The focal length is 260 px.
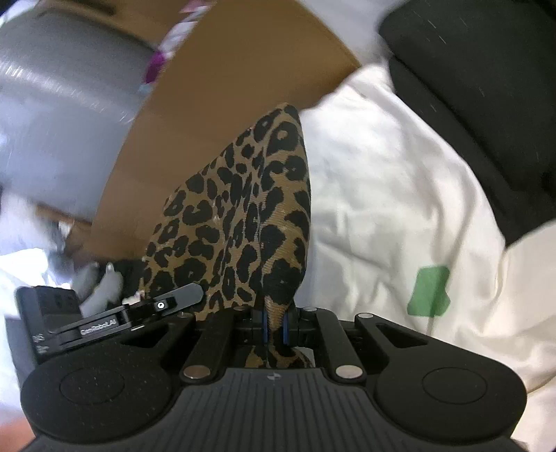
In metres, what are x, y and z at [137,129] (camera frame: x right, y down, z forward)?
(-0.188, -0.148, 0.301)

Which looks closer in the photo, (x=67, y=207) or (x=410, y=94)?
(x=410, y=94)

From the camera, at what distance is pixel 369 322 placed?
0.250 feet

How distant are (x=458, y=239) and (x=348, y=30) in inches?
10.10

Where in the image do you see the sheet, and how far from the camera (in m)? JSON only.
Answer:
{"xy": [382, 209], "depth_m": 0.188}

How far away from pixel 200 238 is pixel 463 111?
0.220 meters

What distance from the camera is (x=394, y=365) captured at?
0.053 metres

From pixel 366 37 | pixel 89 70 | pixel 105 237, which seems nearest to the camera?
pixel 366 37

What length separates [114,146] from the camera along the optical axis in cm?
48.1

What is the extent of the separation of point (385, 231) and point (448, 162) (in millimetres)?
71

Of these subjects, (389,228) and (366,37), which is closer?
(389,228)

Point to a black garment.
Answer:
[487,122]

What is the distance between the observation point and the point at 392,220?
17.8cm

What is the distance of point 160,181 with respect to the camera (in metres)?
0.403

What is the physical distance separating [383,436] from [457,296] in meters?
0.126

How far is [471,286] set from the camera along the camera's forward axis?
0.116 metres

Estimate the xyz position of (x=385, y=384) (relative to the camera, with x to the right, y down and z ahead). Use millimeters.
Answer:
(25, 33, 47)

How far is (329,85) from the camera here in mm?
277

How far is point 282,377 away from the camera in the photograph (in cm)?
5.4
